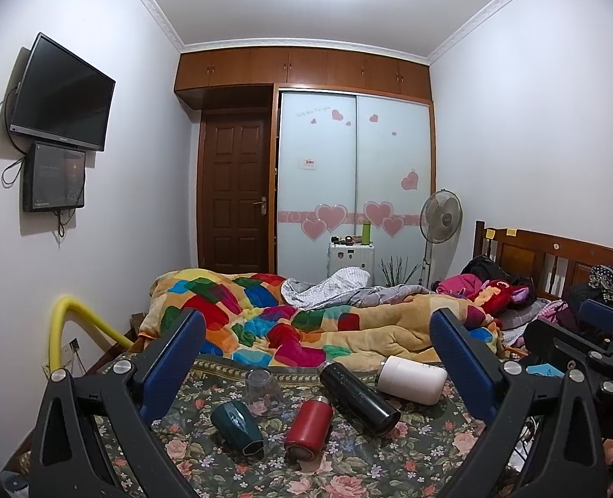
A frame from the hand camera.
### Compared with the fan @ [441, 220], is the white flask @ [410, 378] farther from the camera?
No

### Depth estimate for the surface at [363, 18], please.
1.53 m

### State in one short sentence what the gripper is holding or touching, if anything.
The gripper isn't holding anything.

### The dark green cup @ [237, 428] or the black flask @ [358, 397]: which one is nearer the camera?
The dark green cup

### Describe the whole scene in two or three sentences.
This is a bedroom with a cluttered bed covered in colourful bedding, and several drink containers lie on a floral cloth in the foreground. A screen is mounted on the left wall, and a wooden door and sliding doors with pink hearts are at the back. Robot gripper jaws are visible at the left and right of the view.

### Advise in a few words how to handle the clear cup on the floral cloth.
Grip it gently; it may be fragile.

